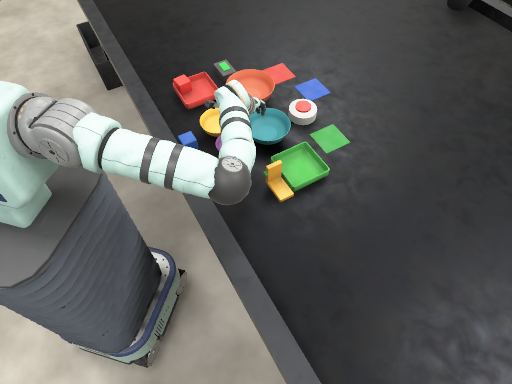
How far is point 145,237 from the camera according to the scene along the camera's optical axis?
1.91m

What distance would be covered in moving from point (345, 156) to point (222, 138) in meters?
0.57

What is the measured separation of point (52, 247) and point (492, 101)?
1.51m

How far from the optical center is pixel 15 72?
106.02 inches

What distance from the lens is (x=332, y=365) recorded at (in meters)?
0.84

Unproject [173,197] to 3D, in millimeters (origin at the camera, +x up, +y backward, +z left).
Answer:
(-31, -2048, 469)

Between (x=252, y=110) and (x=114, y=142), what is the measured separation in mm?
411

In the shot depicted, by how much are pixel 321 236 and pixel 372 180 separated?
268 mm

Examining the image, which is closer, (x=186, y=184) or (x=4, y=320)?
(x=186, y=184)

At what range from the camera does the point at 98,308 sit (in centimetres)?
108.0

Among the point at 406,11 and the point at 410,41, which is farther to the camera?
the point at 406,11

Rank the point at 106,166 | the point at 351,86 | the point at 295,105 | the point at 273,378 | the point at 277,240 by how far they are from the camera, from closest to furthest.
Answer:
the point at 106,166 → the point at 277,240 → the point at 295,105 → the point at 351,86 → the point at 273,378

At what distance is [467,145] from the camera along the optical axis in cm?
121.9

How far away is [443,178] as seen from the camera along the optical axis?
114.2 cm

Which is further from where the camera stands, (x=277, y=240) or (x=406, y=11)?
(x=406, y=11)

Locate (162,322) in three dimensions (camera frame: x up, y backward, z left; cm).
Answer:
(-55.0, -151.8, 39.4)

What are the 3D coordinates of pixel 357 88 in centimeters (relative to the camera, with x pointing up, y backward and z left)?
(39.9, -138.7, -39.1)

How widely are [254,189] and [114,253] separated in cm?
46.9

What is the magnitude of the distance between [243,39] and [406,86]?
0.71 m

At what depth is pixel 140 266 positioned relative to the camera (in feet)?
4.25

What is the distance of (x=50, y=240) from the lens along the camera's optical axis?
82.5 cm

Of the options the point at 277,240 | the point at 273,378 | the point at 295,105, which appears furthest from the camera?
the point at 273,378

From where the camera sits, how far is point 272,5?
1.73 metres
